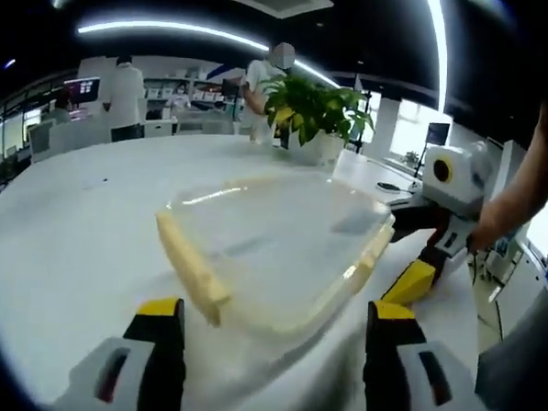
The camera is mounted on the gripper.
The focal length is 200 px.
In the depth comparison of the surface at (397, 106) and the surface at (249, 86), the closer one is the surface at (249, 86).
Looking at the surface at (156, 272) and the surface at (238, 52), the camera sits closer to the surface at (156, 272).
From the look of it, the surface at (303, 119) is 1.7 feet from the camera.
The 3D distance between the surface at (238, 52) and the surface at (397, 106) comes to 15.5 feet.
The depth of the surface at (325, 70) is 14.7 feet.
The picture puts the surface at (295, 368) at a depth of 0.3 feet.
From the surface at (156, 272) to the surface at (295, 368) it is 0.4 feet.
